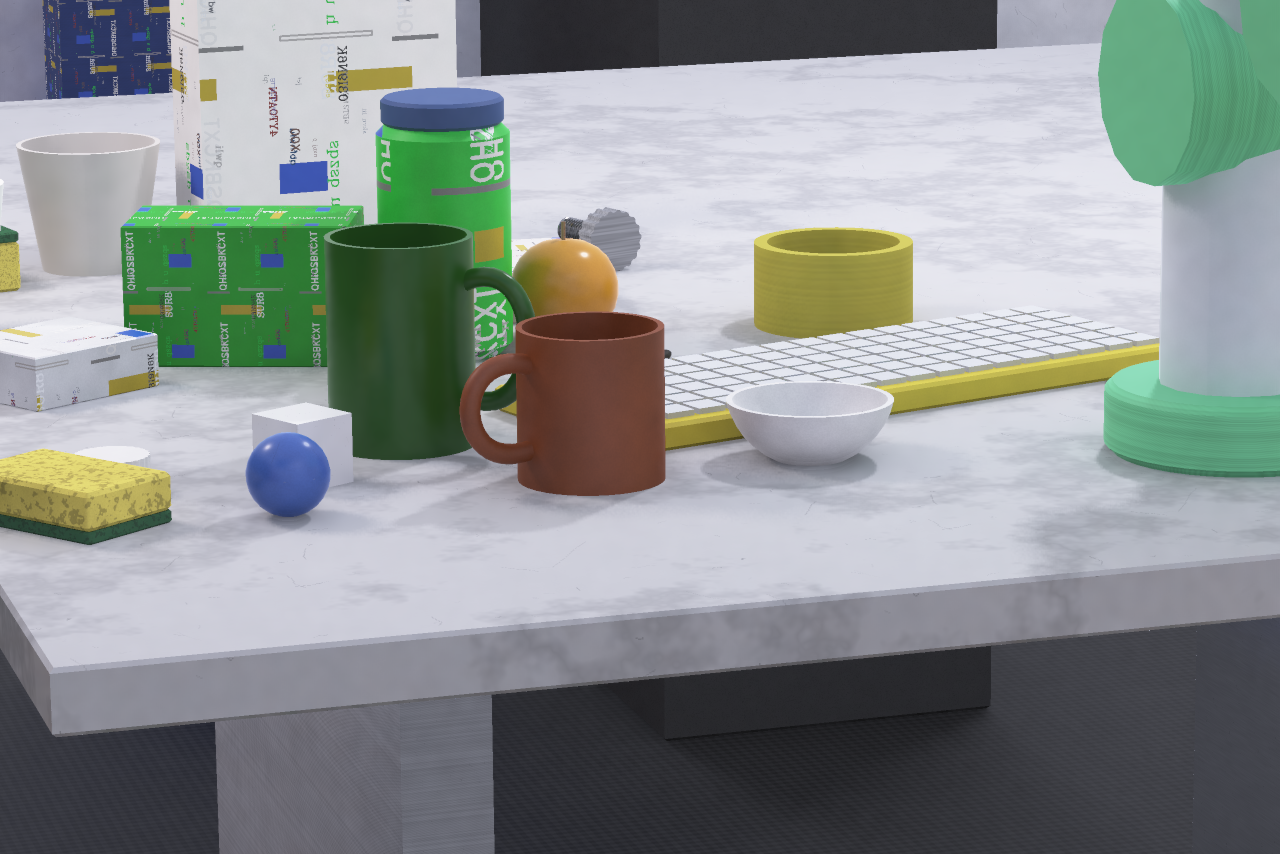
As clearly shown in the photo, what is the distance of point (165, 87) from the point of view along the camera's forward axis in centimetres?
493.1

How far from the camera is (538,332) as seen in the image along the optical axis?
2042mm

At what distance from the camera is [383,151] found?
2.290 m

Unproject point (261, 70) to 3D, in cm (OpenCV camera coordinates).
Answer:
(-23.2, -21.9, 256.2)

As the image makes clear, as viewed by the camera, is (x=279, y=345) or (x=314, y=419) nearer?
(x=314, y=419)

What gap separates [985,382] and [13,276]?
2.121ft

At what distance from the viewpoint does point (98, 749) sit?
475.7 cm

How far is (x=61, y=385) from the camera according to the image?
7.221 ft

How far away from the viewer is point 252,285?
7.502ft

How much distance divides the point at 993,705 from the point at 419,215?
270.1cm

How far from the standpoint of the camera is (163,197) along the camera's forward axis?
2.838 metres

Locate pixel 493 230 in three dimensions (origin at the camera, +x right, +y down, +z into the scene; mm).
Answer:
(-80, -108, 2295)

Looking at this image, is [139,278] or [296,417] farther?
[139,278]

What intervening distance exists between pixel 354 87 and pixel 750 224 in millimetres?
290

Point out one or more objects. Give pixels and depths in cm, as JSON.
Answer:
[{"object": "bolt", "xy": [607, 234], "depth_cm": 255.0}, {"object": "mug", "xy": [579, 403], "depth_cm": 199.2}]

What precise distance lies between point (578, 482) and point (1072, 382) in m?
0.348

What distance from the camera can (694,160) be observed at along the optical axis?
296.8 centimetres

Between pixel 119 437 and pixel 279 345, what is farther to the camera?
pixel 279 345
